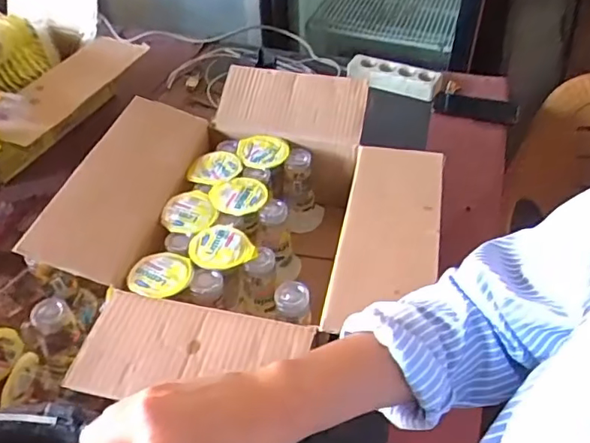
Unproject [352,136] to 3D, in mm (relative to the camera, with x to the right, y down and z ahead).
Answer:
(88, -131, 829)

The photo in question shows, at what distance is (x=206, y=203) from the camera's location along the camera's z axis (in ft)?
2.369

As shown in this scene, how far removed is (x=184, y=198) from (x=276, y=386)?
1.513 feet

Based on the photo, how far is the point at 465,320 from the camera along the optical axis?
14.42 inches

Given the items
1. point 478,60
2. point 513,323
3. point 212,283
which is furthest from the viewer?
point 478,60

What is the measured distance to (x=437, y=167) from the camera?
0.770m

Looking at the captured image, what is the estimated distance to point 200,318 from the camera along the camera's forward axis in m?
0.577

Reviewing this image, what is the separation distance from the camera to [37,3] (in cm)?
108.5

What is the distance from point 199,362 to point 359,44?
1.301 meters

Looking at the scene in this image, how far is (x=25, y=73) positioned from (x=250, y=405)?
0.873 metres

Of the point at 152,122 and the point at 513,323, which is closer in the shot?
the point at 513,323

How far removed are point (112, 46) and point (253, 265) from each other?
59.2 centimetres

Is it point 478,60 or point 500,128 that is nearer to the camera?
point 500,128

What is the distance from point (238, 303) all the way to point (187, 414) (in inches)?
18.56

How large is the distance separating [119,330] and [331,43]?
4.069ft

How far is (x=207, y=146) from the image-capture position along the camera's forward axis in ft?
2.733

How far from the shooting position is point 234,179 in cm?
75.7

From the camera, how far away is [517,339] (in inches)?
14.14

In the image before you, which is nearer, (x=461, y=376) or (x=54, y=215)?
(x=461, y=376)

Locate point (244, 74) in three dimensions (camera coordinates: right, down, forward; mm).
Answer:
(-82, -237, 875)

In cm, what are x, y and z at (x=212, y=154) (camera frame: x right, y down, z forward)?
(-12.1, -9.8, 79.2)

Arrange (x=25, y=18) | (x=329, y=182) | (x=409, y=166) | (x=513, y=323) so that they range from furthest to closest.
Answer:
(x=25, y=18)
(x=329, y=182)
(x=409, y=166)
(x=513, y=323)

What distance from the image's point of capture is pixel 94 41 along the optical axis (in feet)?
3.381
